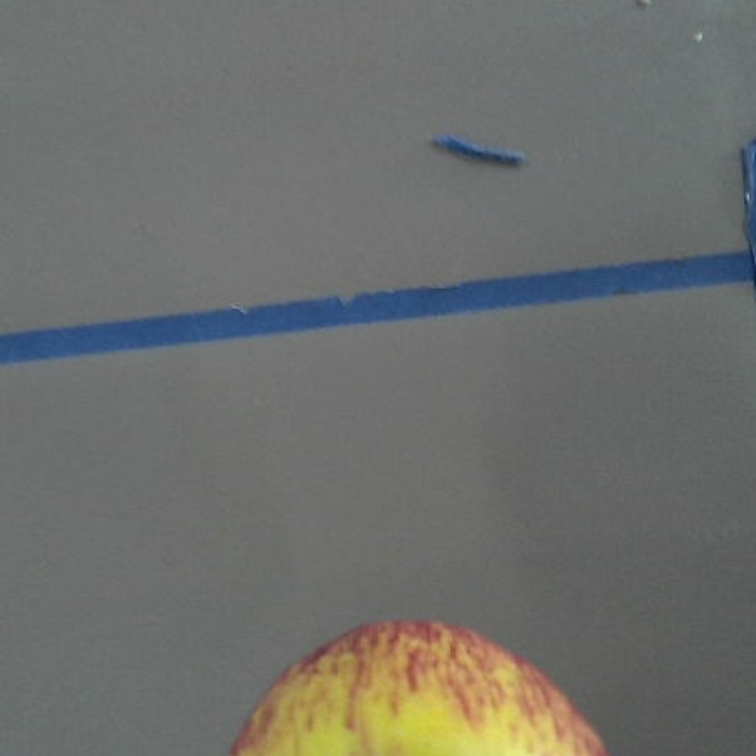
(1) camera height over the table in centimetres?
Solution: 24.9 centimeters
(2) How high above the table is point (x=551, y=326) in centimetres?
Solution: 0.0 centimeters
